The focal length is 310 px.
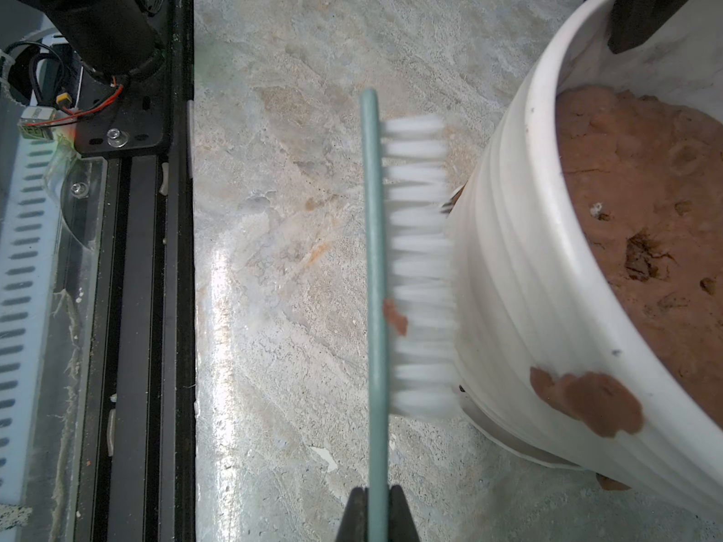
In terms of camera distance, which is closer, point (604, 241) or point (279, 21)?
point (604, 241)

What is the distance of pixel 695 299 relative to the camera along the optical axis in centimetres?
10.6

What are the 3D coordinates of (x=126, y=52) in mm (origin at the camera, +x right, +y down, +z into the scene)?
(-191, -166, 255)

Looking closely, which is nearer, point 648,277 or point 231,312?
point 648,277

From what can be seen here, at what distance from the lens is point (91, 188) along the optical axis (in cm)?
25.0

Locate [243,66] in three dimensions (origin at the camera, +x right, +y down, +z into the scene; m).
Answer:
(-0.104, -0.168, 0.274)

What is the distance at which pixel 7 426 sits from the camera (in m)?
0.21

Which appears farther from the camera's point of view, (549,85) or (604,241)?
(604,241)

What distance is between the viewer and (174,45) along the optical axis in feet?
0.92

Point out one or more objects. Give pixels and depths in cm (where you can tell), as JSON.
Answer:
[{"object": "brush", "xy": [374, 284], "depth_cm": 8.3}, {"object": "dried mud", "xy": [585, 401]}]

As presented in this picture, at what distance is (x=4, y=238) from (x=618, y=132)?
1.299ft

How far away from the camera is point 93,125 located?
0.26m

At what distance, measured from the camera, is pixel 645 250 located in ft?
0.36

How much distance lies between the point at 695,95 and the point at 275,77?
0.28 meters

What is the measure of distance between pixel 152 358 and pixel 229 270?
0.08 meters

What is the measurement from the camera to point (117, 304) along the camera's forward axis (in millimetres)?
232

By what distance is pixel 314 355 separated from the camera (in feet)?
0.76

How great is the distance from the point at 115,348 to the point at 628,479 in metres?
0.29
